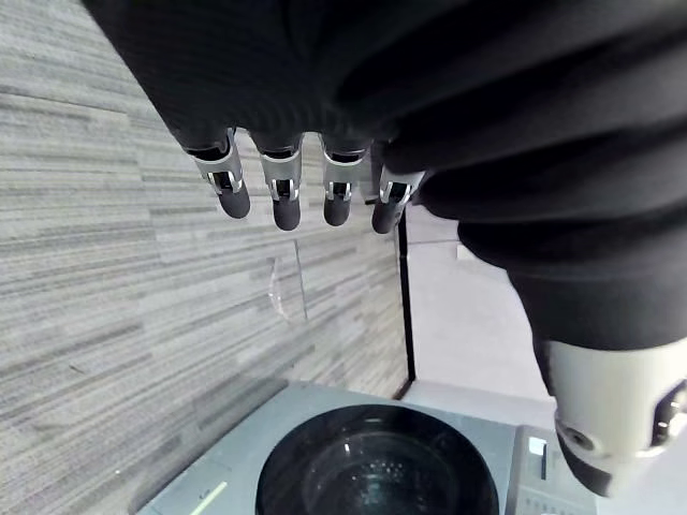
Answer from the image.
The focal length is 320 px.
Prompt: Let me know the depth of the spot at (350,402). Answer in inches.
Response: 33.4 inches

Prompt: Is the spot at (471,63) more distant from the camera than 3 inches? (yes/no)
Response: no

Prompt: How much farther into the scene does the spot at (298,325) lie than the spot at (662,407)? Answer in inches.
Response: 35.6 inches

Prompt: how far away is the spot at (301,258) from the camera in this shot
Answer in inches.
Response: 40.1 inches

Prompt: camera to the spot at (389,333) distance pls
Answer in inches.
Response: 59.4 inches

